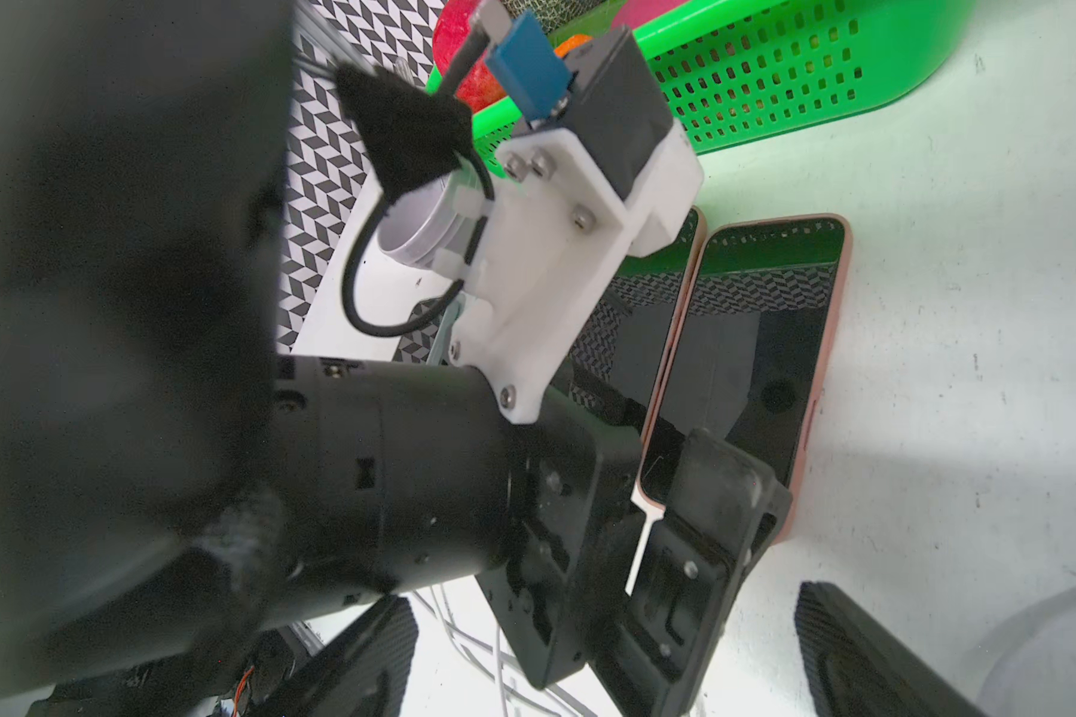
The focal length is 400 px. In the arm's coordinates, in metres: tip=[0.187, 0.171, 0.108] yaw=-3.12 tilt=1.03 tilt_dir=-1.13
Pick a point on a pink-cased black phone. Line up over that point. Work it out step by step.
Pink-cased black phone: at (755, 347)
Going straight down, the gripper lands at: (581, 600)
Gap right in the picture ~ 0.037 m
Gap up in the picture ~ 0.095 m
Picture right, in the arm's axes = (cos(yaw), sin(yaw)) = (cos(-3.12), sin(-3.12)) = (-1.000, -0.022)
Picture up, in the arm's axes = (-sin(yaw), cos(yaw)) = (0.022, -1.000)
Move = gap right * picture right + gap up * picture up = 0.037 * (-1.000, -0.022) + 0.095 * (0.022, -1.000) = (-0.035, -0.096) m
Goal = tip + move = (0.187, 0.171) + (-0.035, -0.096) = (0.152, 0.075) m
Length of the move = sqrt((-0.035)**2 + (-0.096)**2) = 0.102 m
Lined up to begin with (within 0.02 m)? 0.102 >= 0.02, so no
